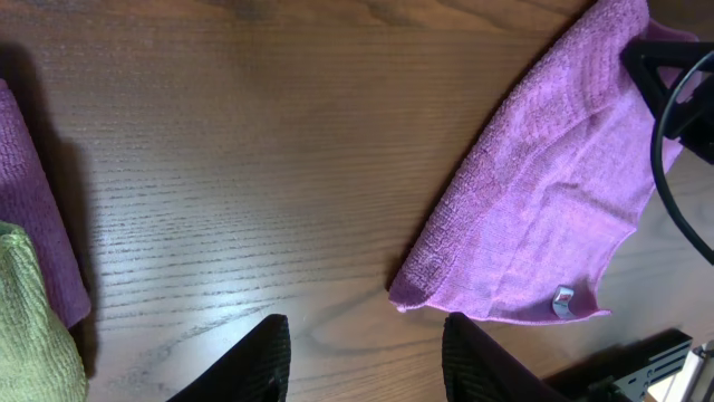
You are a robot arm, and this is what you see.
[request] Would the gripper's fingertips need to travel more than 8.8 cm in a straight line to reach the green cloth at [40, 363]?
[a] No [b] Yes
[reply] [b] Yes
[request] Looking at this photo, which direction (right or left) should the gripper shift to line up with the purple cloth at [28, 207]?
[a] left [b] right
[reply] [a] left
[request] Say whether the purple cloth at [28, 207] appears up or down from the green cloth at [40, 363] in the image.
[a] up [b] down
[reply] [a] up
